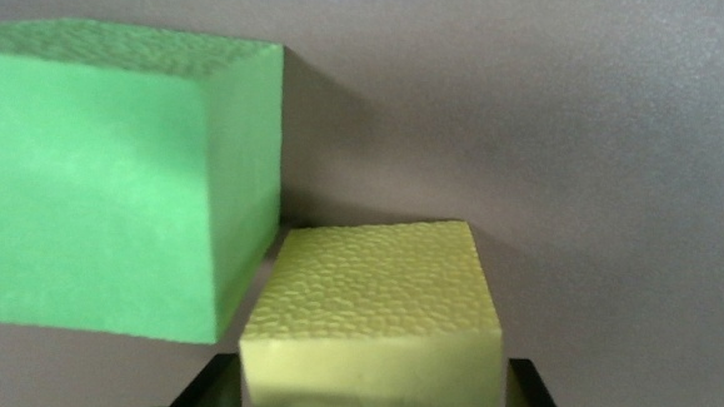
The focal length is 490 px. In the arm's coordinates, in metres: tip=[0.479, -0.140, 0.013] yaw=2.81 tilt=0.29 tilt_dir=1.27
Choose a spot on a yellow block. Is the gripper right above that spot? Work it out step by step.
Yellow block: pixel (370, 334)
Spot straight below the gripper: (373, 385)
Error right in the picture ≈ 0.004 m
Error up in the picture ≈ 0.050 m
Picture right, in the arm's axes = (cos(yaw), sin(yaw)) = (cos(2.81), sin(2.81)) = (-0.946, 0.326)
Picture up, in the arm's axes = (-sin(yaw), cos(yaw)) = (-0.326, -0.946)
Move = error right × picture right + error up × picture up = 0.004 × (-0.946, 0.326) + 0.050 × (-0.326, -0.946) = (-0.020, -0.046) m
Target = tip + move = (0.479, -0.140) + (-0.020, -0.046) = (0.459, -0.186) m
Length of the move = √((-0.020)² + (-0.046)²) = 0.050 m
Lined up (within 0.02 m)? 0.050 ≥ 0.02, so no
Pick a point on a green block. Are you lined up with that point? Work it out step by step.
Green block: pixel (119, 198)
Spot straight below the gripper: (373, 385)
Error right in the picture ≈ -0.044 m
Error up in the picture ≈ 0.085 m
Picture right, in the arm's axes = (cos(yaw), sin(yaw)) = (cos(2.81), sin(2.81)) = (-0.946, 0.326)
Picture up, in the arm's axes = (-sin(yaw), cos(yaw)) = (-0.326, -0.946)
Move = error right × picture right + error up × picture up = -0.044 × (-0.946, 0.326) + 0.085 × (-0.326, -0.946) = (0.014, -0.095) m
Target = tip + move = (0.479, -0.140) + (0.014, -0.095) = (0.493, -0.235) m
Length of the move = √(0.014² + (-0.095)²) = 0.096 m
Lined up (within 0.02 m)? 0.096 ≥ 0.02, so no
